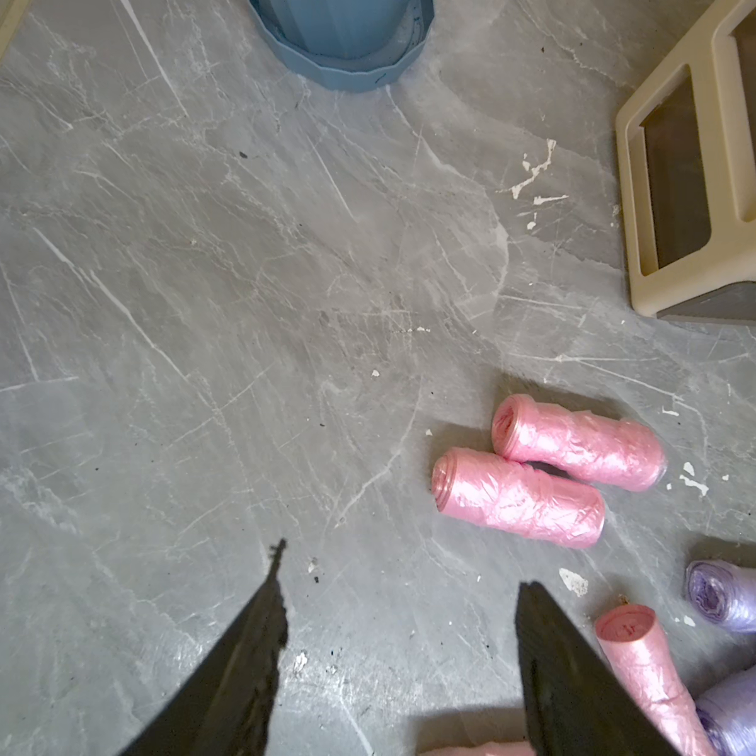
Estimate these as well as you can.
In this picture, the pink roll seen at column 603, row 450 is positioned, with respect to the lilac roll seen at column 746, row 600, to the left.
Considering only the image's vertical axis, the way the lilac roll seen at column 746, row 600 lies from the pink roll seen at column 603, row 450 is down.
